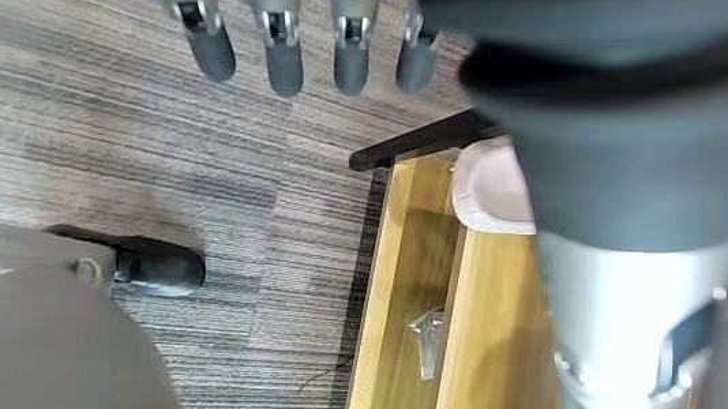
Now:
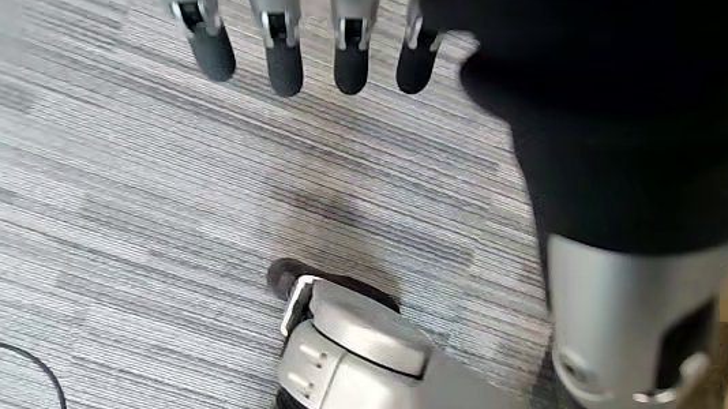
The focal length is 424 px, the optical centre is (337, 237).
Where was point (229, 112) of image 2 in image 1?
out of view
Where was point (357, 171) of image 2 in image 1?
[133, 118]
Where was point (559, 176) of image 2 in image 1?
on the gripper
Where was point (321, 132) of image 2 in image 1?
[79, 76]
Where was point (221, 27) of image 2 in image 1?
on the gripper
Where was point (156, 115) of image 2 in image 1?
out of view
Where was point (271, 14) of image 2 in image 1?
on the gripper
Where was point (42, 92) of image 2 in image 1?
out of view
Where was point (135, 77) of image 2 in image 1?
out of view
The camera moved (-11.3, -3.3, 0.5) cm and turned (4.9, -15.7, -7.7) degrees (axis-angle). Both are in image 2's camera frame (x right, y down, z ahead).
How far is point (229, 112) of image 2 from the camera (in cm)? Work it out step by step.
Same point in image 1: out of view, so can't triangulate
Estimated depth ≈ 59.1 cm
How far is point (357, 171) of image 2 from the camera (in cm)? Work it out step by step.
Same point in image 1: (133, 118)
Lens distortion: small
Corrected for the turn = (133, 118) rotated by (-4.9, 15.7, 7.7) degrees = (278, 148)
Parallax in x = 278 - 357 = -79 px
Pixels from centre = 278 - 337 = -59 px
Depth = (focal length * move right - pixels from centre * move ahead) / parallax = (424 * (-11.3) - (-59) * 0.5) / (-79) = (-4791.2 - (-29.5)) / (-79) = -4761.7 / (-79) = 60.3 cm
